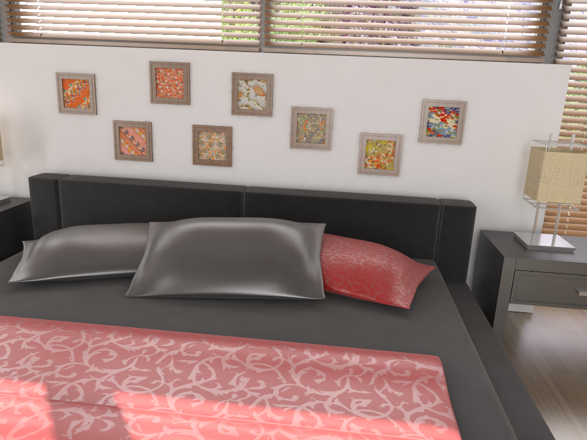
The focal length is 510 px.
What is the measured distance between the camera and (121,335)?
1469 mm

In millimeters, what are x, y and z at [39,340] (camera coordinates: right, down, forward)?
(-718, 341, 1435)

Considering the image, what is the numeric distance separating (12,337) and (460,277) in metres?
1.84

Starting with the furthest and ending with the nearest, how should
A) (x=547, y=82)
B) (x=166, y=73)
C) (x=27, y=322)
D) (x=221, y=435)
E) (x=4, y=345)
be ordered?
(x=166, y=73), (x=547, y=82), (x=27, y=322), (x=4, y=345), (x=221, y=435)

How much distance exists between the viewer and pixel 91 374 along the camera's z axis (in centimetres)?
130

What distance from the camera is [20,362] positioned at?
1.33m

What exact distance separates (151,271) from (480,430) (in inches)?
47.4

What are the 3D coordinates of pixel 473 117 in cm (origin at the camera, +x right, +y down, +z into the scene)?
(84, -48, 237)

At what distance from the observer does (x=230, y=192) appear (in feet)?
7.88

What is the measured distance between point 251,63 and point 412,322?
1427 millimetres

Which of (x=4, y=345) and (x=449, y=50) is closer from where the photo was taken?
(x=4, y=345)

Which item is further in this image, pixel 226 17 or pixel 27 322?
pixel 226 17

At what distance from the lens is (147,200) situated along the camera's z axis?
2456 millimetres

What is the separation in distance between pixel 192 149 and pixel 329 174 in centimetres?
70

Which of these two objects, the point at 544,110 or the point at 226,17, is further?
the point at 226,17

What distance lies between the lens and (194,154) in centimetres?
255

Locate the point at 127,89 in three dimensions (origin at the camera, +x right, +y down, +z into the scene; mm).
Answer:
(-821, -648, 2516)

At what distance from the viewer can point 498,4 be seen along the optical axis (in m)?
2.50

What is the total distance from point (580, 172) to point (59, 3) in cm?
274

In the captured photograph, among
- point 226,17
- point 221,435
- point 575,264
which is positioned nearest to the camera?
point 221,435

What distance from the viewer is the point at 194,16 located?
8.92 ft

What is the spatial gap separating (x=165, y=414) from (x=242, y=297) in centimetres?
70

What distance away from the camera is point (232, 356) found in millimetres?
1387
